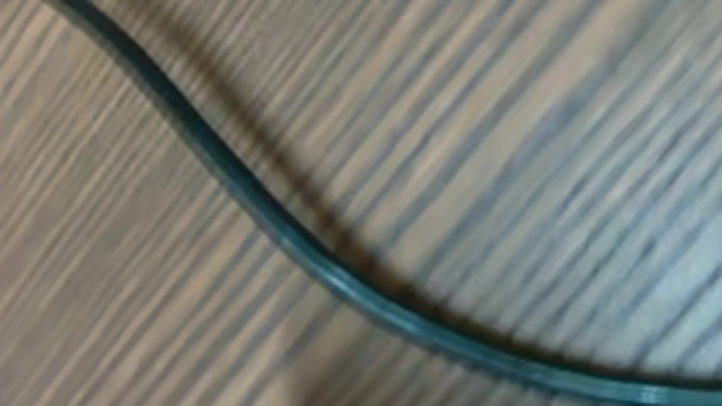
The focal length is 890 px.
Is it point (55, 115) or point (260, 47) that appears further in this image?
point (55, 115)

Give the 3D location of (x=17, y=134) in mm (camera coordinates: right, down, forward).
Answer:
(-68, -14, 181)

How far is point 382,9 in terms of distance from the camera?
13.5cm

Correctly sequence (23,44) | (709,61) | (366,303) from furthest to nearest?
(23,44) > (366,303) > (709,61)

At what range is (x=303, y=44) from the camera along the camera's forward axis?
0.470 ft

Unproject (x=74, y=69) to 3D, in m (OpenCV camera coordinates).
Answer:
(-0.055, -0.026, 0.174)

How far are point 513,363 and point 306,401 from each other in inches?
1.39

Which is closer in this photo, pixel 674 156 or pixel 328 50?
pixel 674 156

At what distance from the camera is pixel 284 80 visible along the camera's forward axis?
0.475ft

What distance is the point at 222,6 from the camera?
6.06 inches

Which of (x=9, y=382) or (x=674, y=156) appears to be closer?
(x=674, y=156)

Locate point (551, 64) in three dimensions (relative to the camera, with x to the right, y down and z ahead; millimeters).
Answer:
(26, -19, 119)

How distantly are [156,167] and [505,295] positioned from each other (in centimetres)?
7.0

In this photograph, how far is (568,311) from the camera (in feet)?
0.377

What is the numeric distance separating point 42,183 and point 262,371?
64 mm

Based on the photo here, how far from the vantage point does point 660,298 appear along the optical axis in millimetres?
108

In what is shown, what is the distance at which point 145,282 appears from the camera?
0.158 meters

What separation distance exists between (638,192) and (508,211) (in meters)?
0.018

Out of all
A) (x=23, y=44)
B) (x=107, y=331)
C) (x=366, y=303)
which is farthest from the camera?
(x=23, y=44)

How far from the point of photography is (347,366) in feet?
0.437

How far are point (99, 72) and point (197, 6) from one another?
2.6 centimetres

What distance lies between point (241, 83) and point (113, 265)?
0.135 feet

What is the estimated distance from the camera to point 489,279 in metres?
0.122
